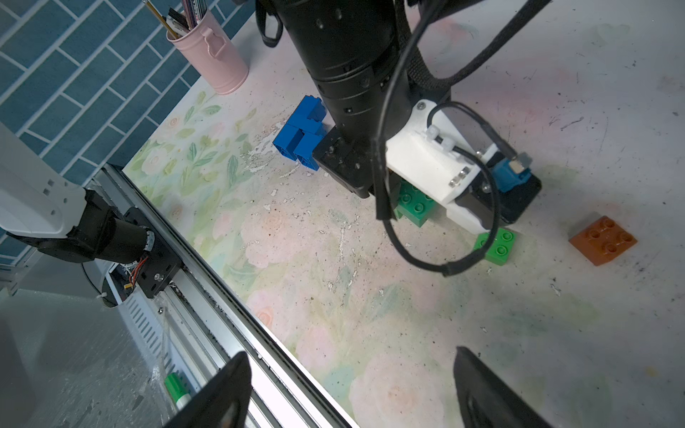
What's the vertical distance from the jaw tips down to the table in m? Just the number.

0.19

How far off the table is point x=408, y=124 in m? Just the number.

0.15

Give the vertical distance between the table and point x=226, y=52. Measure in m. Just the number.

0.06

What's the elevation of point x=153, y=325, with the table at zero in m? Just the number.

0.00

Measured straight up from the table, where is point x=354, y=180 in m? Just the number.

0.14

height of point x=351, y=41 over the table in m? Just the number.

0.22

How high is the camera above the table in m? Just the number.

0.29

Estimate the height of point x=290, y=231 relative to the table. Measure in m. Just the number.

0.00

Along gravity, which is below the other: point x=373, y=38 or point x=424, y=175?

point x=424, y=175

